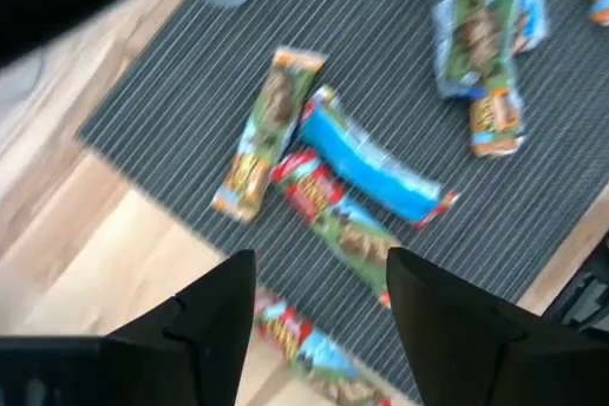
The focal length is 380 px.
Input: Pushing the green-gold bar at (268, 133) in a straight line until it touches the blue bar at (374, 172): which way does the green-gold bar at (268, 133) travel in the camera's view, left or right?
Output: Right
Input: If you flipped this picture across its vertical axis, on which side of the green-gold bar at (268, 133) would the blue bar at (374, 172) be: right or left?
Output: Left
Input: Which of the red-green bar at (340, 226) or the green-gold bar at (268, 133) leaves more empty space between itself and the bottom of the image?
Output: The green-gold bar
